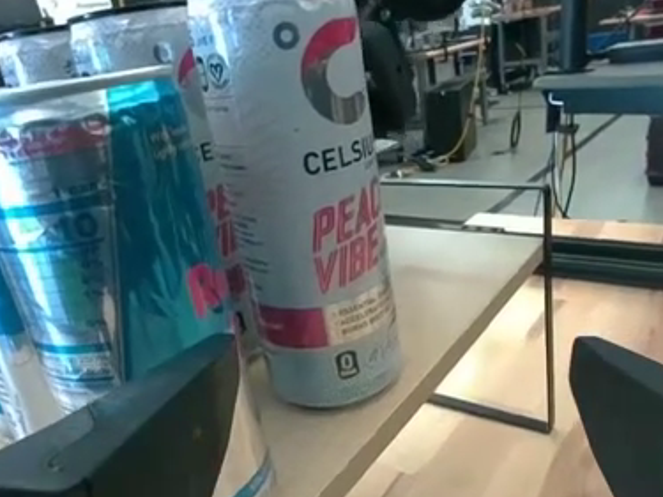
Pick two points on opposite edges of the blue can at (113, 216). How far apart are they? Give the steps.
True span ≈ 4.9 cm
Edges: (0, 261), (201, 183)
Span in pixels = sqrt((201 - 0)^2 + (261 - 183)^2) = 216 px
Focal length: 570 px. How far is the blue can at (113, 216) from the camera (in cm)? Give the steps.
Distance = focal length * true span / span in pixels = 570 * 4.9 / 216 = 12.9 cm
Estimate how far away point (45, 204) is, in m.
0.122
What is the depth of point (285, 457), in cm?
20.5
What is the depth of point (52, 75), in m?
0.231
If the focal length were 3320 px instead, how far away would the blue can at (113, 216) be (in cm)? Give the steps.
Distance = focal length * true span / span in pixels = 3320 * 4.9 / 216 = 75.3 cm
